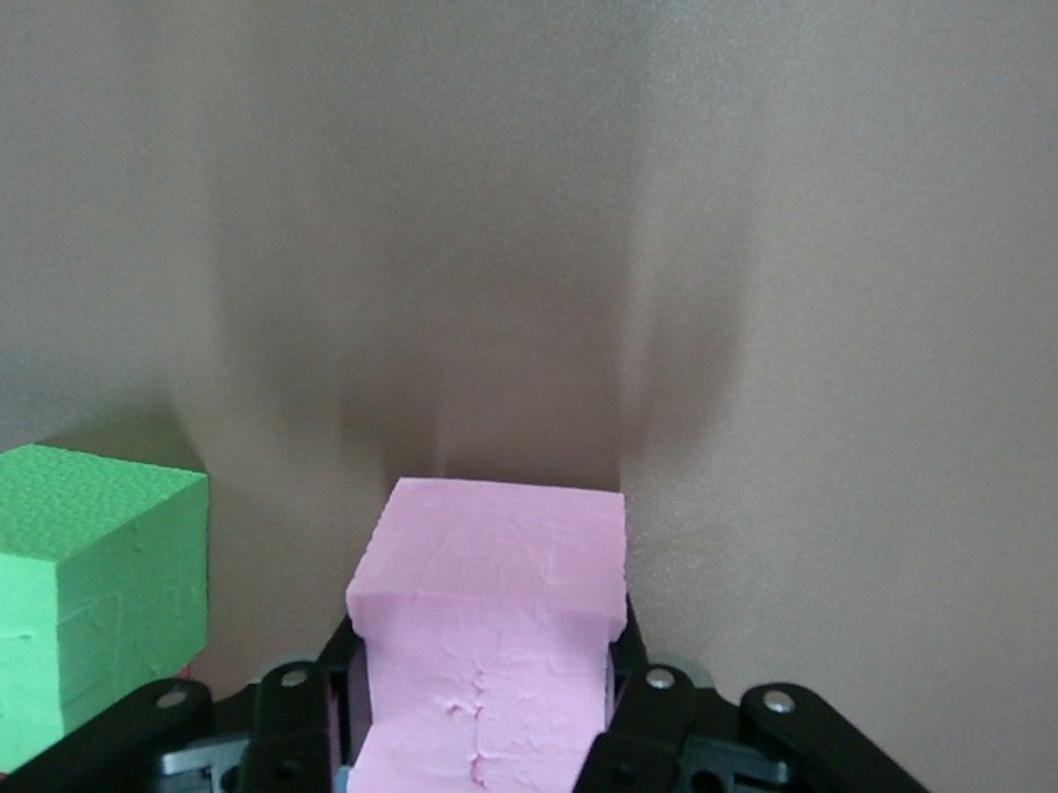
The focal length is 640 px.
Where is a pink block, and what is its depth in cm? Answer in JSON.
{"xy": [486, 593], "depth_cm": 13.5}
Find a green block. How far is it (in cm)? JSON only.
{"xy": [101, 536], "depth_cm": 15.6}
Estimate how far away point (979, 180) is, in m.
0.159
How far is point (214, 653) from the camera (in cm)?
21.4
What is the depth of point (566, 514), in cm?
16.8
